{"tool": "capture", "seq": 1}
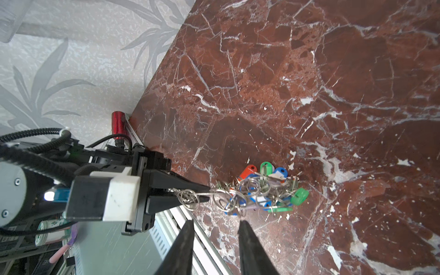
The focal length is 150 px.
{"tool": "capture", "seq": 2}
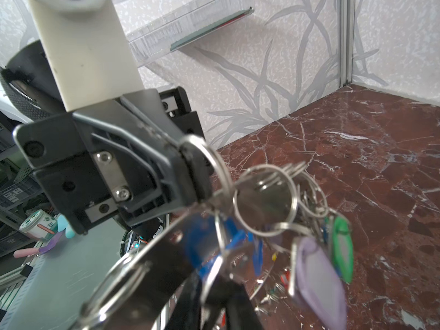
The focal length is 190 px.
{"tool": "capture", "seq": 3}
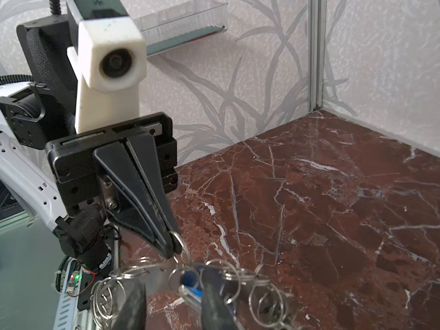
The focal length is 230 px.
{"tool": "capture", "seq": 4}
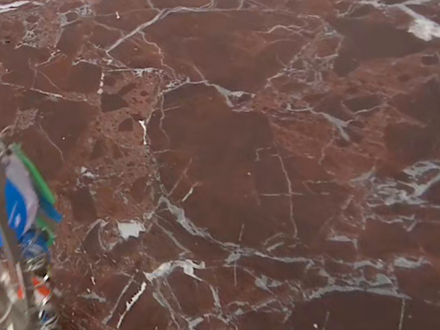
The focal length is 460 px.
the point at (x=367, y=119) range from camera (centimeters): 42.3
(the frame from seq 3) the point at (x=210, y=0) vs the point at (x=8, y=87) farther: point at (x=210, y=0)
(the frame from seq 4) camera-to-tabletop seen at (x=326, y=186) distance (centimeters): 39.1
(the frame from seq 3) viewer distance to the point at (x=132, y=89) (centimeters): 16.0
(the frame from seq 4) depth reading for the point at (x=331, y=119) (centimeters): 42.4
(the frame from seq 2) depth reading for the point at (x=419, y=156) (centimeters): 38.9
